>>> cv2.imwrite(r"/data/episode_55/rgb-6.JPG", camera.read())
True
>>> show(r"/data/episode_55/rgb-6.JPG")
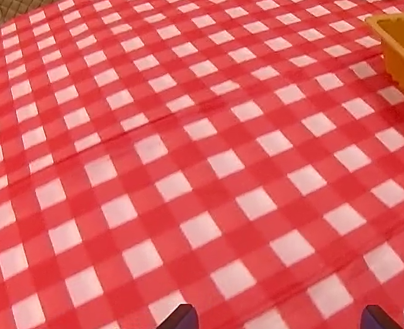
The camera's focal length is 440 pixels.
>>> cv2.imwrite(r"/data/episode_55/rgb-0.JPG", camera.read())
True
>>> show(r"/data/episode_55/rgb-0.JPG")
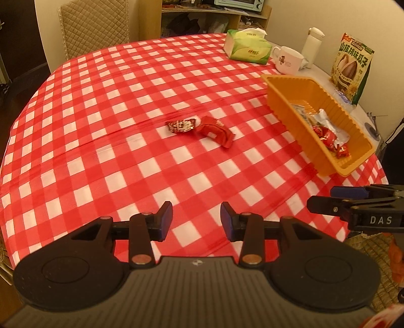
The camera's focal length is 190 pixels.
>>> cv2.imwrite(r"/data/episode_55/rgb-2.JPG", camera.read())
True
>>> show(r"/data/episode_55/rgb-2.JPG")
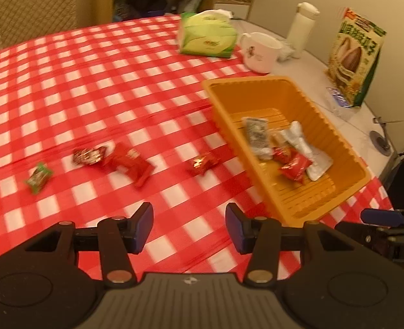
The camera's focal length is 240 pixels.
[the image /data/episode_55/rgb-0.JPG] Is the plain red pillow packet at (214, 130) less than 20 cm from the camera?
no
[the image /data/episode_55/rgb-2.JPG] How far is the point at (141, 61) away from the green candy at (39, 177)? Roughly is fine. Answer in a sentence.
I get 35 cm.
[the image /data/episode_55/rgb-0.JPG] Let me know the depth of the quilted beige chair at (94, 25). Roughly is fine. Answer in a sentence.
Its depth is about 78 cm.
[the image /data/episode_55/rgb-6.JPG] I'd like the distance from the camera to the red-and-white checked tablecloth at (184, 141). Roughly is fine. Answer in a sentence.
The red-and-white checked tablecloth at (184, 141) sits about 44 cm away.
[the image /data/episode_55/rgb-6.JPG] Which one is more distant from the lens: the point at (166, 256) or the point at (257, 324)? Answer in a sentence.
The point at (166, 256) is further.
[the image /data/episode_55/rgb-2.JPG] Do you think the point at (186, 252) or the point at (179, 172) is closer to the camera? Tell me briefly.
The point at (186, 252).
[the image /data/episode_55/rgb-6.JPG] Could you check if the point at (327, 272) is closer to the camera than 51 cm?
yes
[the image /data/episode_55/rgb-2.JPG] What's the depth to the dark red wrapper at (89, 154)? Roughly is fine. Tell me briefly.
31 cm or so.
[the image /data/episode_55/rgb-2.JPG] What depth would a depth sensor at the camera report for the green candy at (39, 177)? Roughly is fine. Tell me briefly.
Looks like 27 cm.
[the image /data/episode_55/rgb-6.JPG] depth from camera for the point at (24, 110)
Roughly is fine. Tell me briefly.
Roughly 52 cm.
